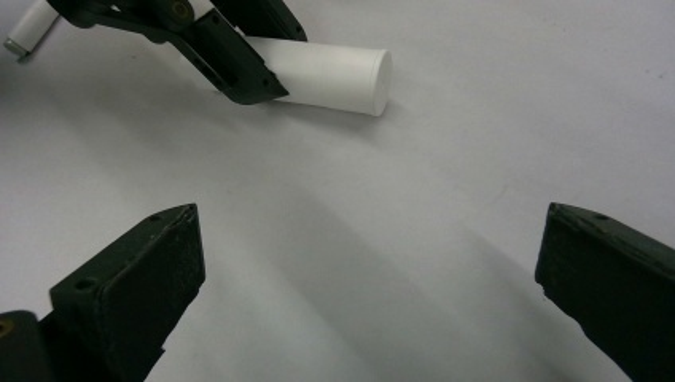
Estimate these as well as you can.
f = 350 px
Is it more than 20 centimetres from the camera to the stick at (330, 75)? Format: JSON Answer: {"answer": false}
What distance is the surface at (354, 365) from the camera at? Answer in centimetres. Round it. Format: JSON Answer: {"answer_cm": 11}
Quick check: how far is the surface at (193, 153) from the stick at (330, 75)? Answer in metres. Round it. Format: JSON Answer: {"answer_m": 0.07}
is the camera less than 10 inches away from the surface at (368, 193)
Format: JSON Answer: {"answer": true}
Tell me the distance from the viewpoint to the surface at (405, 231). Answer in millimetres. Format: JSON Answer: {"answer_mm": 125}
